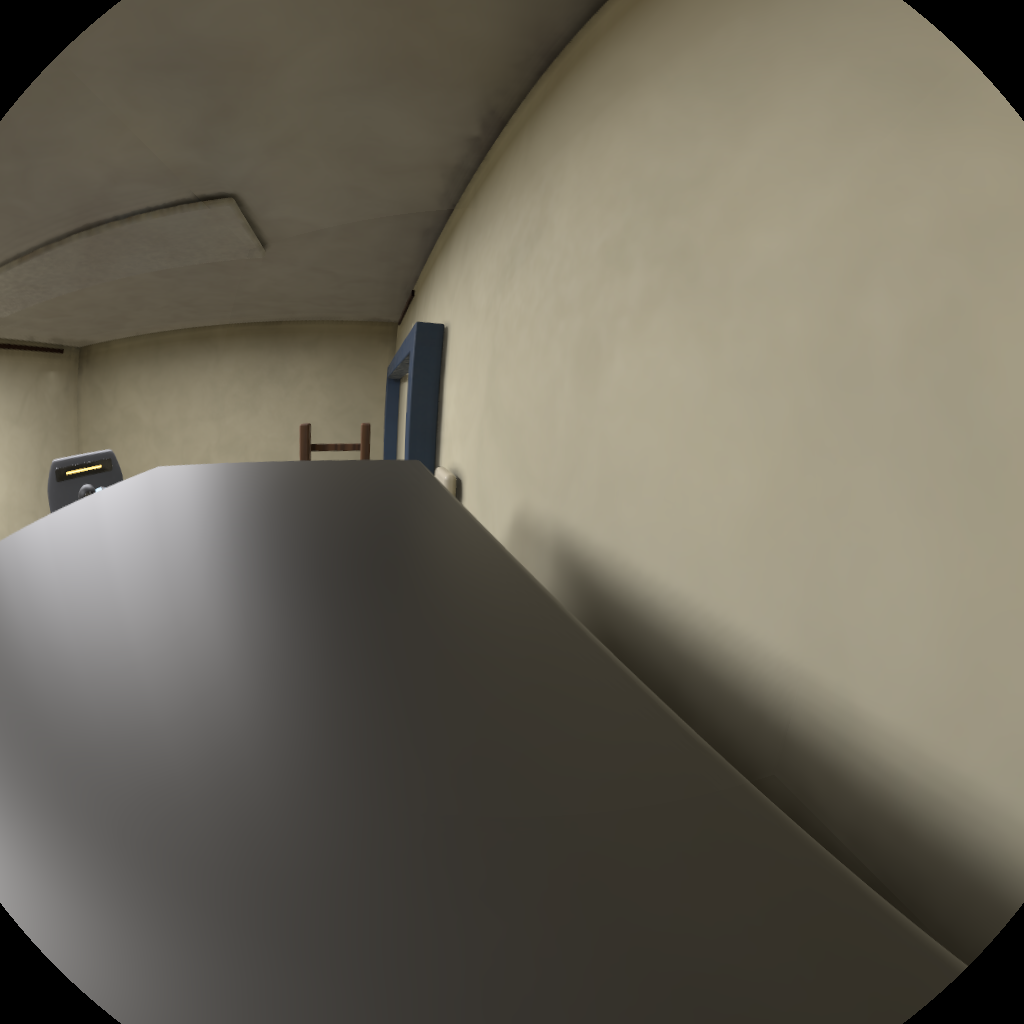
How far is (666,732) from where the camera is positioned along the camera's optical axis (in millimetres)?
111

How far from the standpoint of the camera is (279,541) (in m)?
0.246

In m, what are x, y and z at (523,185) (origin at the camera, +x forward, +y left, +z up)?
(0.759, -0.030, 0.849)

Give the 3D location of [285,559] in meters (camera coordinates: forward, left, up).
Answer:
(0.219, 0.145, -0.030)

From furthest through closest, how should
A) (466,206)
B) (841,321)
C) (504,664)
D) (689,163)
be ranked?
(466,206), (689,163), (841,321), (504,664)

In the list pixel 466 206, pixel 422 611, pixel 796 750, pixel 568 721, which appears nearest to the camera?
pixel 568 721

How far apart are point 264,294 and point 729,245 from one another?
3815 mm

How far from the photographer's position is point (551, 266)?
26.00 inches

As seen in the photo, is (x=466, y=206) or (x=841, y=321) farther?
(x=466, y=206)

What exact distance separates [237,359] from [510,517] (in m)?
4.704

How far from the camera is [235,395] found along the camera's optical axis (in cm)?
375.6

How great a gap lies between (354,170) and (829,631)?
198.5cm

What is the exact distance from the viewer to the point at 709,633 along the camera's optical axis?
0.364m

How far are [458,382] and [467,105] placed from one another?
102.8 centimetres

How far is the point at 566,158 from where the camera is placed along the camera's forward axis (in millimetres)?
560

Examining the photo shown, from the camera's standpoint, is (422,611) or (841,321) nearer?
(422,611)

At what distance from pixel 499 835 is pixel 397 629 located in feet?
0.349

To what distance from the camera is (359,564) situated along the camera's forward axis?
8.92 inches

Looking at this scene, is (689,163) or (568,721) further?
(689,163)

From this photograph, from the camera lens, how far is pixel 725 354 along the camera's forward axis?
33.1 centimetres

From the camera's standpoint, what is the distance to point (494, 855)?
0.067m

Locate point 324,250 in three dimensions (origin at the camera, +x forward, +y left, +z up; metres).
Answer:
(1.923, 1.222, 1.704)

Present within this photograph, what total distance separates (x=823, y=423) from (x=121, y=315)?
16.189 feet
